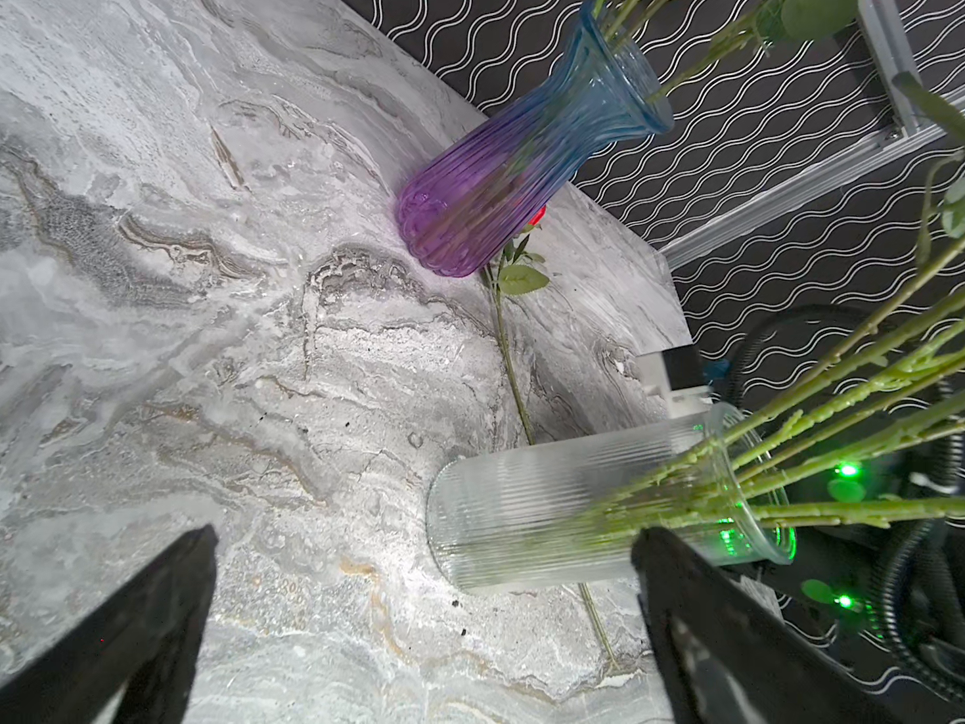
side-to-side offset of the purple-blue vase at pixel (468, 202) from fingertips
Answer: 3.8 centimetres to the right, approximately.
Looking down the gripper's axis, how far ahead of the tips is the purple-blue vase?
Answer: The purple-blue vase is 30.4 centimetres ahead.
